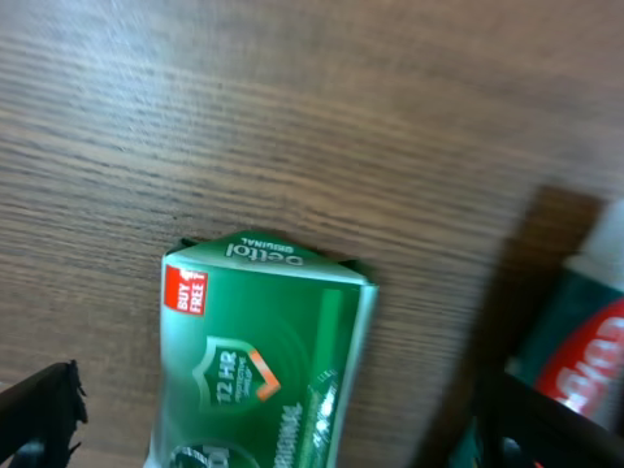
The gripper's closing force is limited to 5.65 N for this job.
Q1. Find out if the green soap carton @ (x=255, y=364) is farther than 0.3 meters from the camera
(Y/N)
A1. N

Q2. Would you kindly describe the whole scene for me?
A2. A green Dettol carton lies on a brown wood-grain surface near the bottom of the view. To the right is a partly visible item with a dark green and red label and a pale top, which casts a shadow. Black gripper fingers show at the lower left and lower right.

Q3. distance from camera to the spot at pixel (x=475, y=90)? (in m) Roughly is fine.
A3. 0.13

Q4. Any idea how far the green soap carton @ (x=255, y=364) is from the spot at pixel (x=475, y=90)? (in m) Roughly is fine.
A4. 0.10

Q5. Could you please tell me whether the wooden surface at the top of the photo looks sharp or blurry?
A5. It looks blurry.

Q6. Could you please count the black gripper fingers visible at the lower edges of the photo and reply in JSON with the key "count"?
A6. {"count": 2}

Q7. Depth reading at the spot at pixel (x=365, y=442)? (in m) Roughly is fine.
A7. 0.15

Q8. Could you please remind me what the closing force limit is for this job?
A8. 5.65 N

